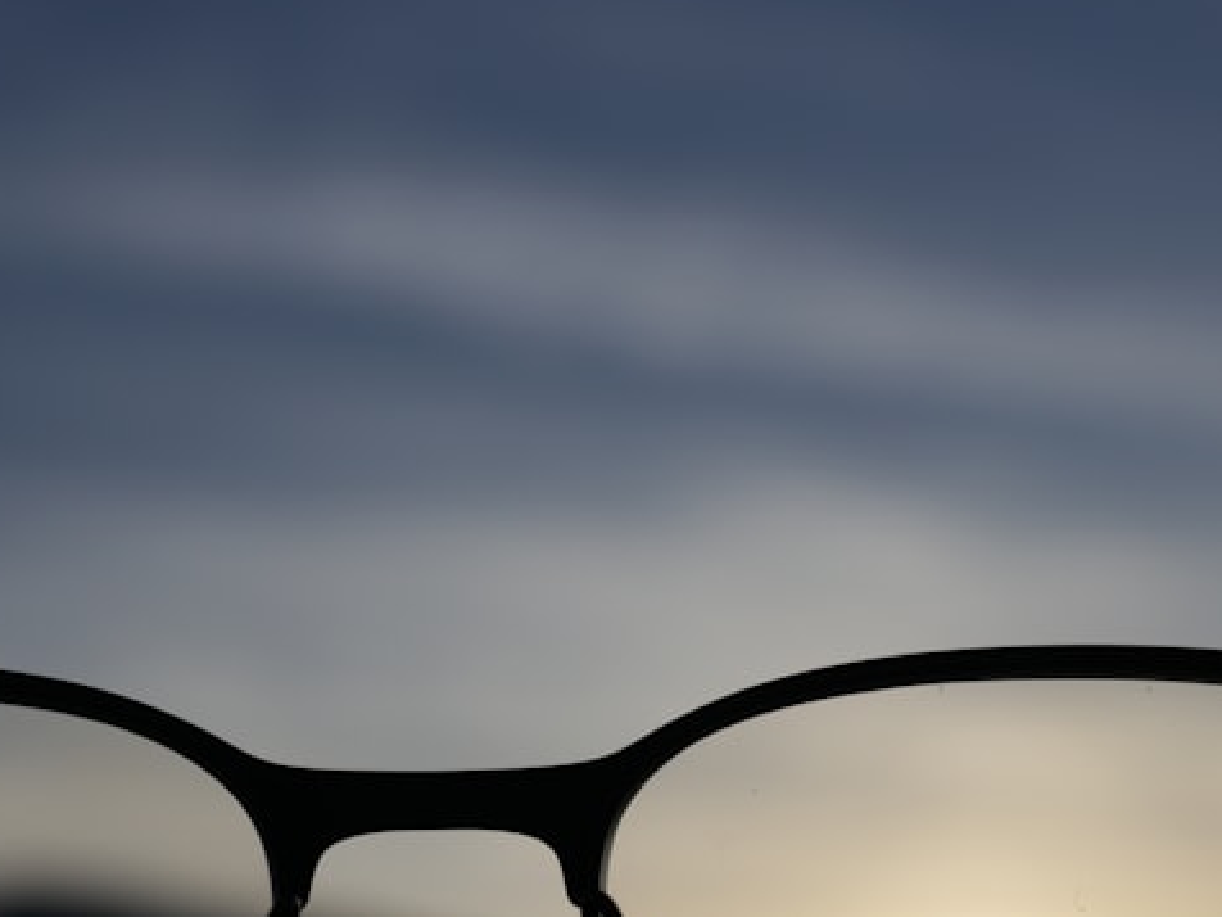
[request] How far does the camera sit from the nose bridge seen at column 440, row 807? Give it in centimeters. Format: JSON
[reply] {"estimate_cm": 15.3}
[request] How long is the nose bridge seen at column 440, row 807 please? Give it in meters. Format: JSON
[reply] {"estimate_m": 0.021}
